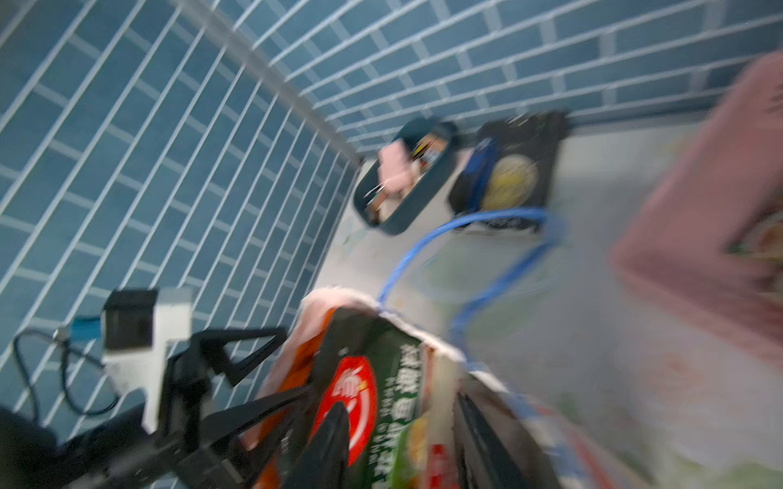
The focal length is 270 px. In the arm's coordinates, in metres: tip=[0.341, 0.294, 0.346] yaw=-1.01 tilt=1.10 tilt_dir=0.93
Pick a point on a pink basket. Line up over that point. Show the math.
Pink basket: at (673, 262)
Going straight down, the gripper lands at: (557, 419)
Offset right in the picture ~ 0.163 m
Offset up in the picture ~ 0.152 m
Picture right, in the arm's axes = (cos(yaw), sin(yaw)) = (cos(-1.01), sin(-1.01)) = (0.532, -0.847)
Picture up, in the arm's axes = (-sin(yaw), cos(yaw)) = (0.847, 0.532)
Move = offset right * picture right + offset up * picture up = 0.163 * (0.532, -0.847) + 0.152 * (0.847, 0.532) = (0.215, -0.057) m
New position = tip + move = (0.341, 0.294) + (0.215, -0.057) = (0.556, 0.237) m
Distance to move = sqrt(0.215**2 + (-0.057)**2) = 0.222 m
Already lined up (within 0.02 m)? 0.222 >= 0.02, so no
